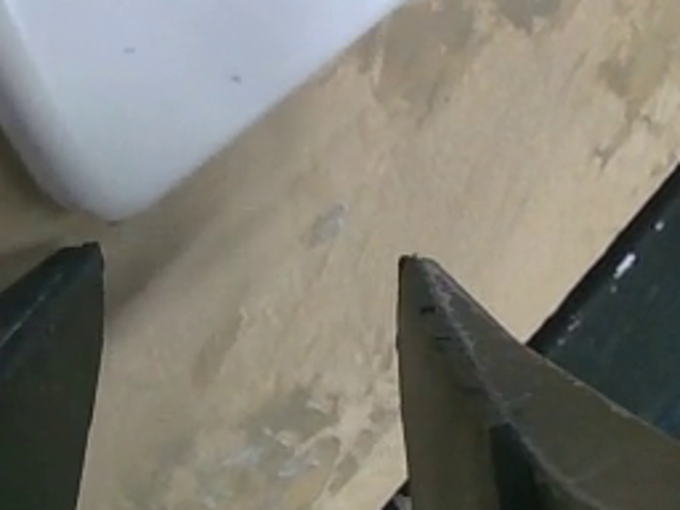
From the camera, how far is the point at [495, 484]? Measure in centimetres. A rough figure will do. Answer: That's 8 cm.
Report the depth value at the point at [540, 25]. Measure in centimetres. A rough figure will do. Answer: The point at [540, 25] sits about 22 cm away.
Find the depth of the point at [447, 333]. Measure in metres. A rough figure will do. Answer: The depth is 0.12 m.
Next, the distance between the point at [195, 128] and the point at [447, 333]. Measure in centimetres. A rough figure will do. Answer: They're about 5 cm apart.
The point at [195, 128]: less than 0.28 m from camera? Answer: yes
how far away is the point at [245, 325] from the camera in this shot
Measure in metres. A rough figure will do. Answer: Depth: 0.19 m.
